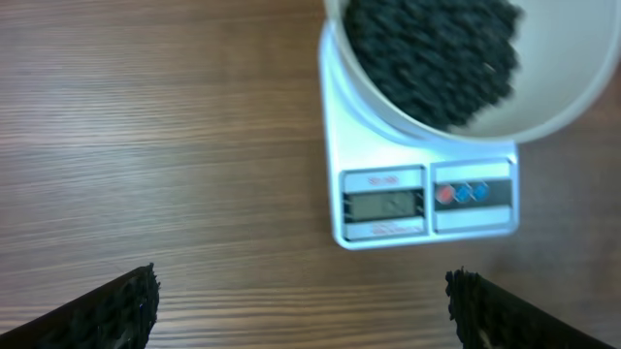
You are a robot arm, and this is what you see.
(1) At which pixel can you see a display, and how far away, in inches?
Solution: x=383, y=205, 9.7in
